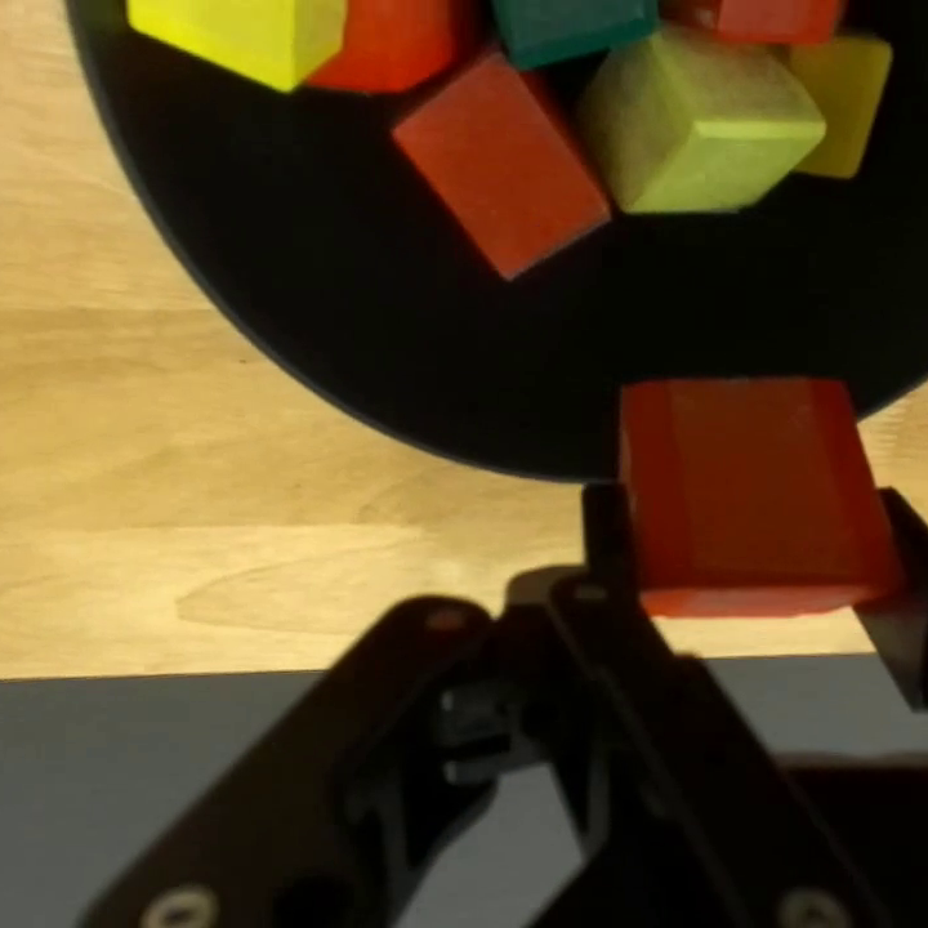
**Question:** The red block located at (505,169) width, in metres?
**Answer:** 0.037 m.

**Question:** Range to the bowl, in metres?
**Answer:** 0.174 m.

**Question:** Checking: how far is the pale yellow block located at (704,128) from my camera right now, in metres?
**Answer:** 0.167 m.

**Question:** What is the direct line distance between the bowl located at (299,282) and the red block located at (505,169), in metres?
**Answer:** 0.044 m.

